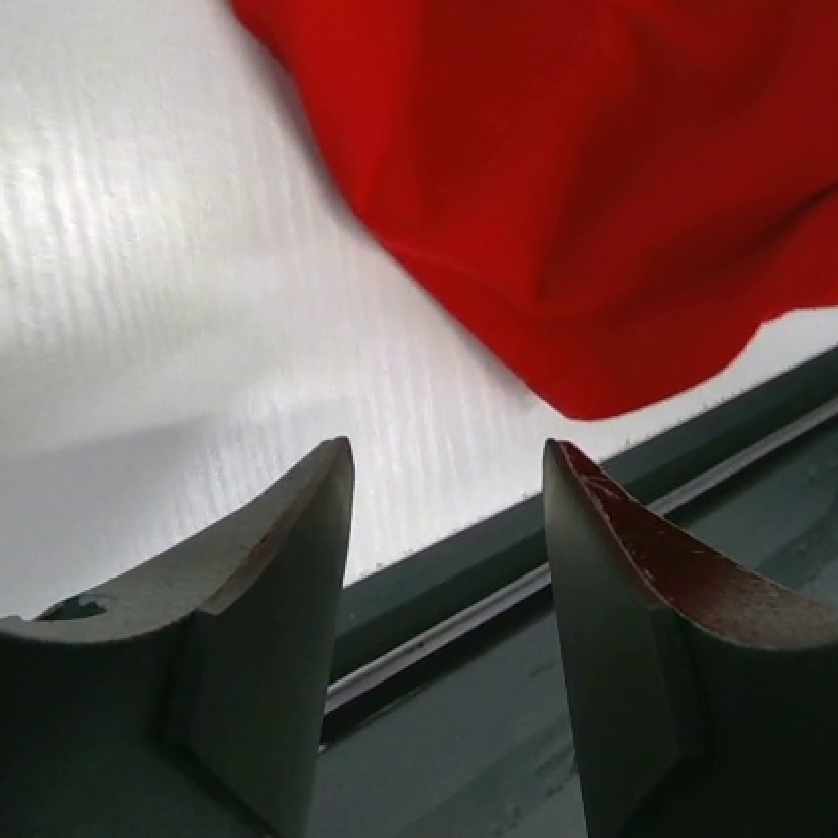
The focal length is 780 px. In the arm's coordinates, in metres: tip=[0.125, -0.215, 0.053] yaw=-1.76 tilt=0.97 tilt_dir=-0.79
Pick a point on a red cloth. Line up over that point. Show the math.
Red cloth: pixel (647, 112)
Going straight down, the gripper lands at: (304, 427)
Error right in the picture ≈ 0.047 m
Error up in the picture ≈ 0.068 m
Picture right, in the arm's axes = (cos(yaw), sin(yaw)) = (cos(-1.76), sin(-1.76)) = (-0.188, -0.982)
Picture up, in the arm's axes = (-sin(yaw), cos(yaw)) = (0.982, -0.188)
Move = error right · picture right + error up · picture up = 0.047 · (-0.188, -0.982) + 0.068 · (0.982, -0.188) = (0.058, -0.059) m
Target = tip + move = (0.125, -0.215) + (0.058, -0.059) = (0.183, -0.274) m
Length of the move = √(0.058² + (-0.059)²) = 0.083 m
Already lined up (within 0.02 m)? 0.083 ≥ 0.02, so no
